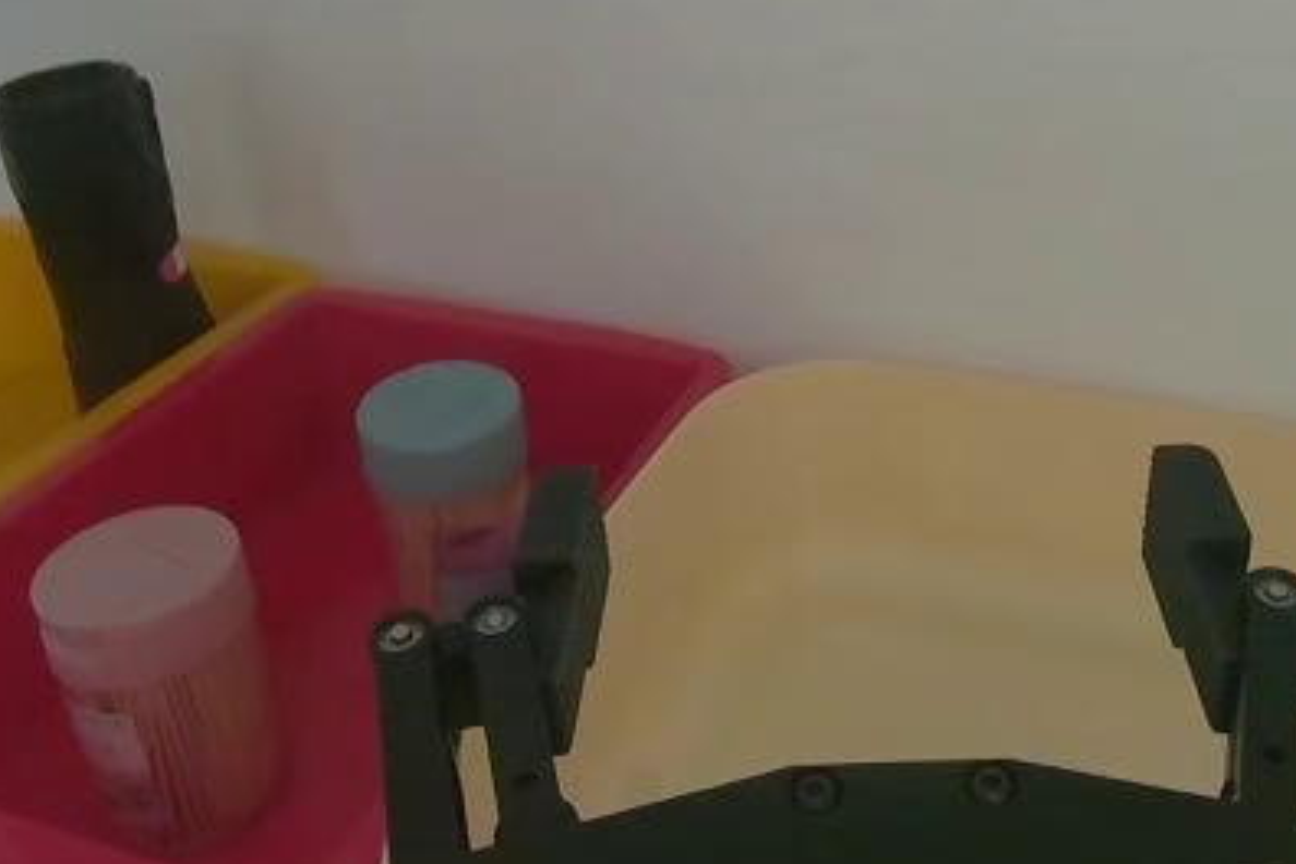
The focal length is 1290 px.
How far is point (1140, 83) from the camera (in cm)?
37.4
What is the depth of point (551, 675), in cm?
14.0
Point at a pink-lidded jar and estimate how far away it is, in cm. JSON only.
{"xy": [145, 607], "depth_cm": 31.6}
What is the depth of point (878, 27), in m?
0.398
